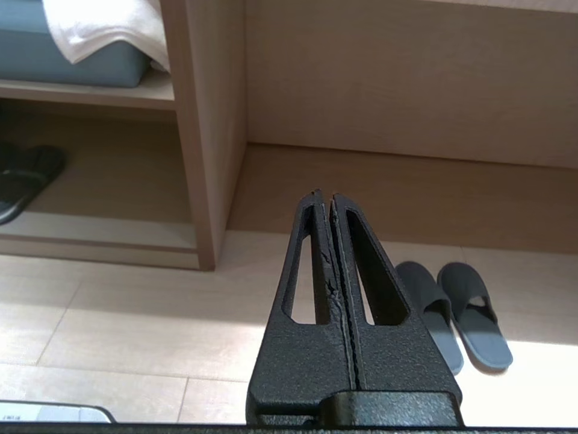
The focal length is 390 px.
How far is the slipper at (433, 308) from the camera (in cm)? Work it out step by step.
Actual size ~ 22.6 cm
Opposite edges: (405, 262), (461, 353)
Size in the image = sqrt((461 - 405)**2 + (353 - 262)**2) = 107 px
Depth = focal length * actual size / size in the image = 390 * 22.6 / 107 = 82.4 cm
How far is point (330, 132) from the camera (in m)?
1.23
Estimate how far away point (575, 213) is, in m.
1.12
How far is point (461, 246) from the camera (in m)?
1.01
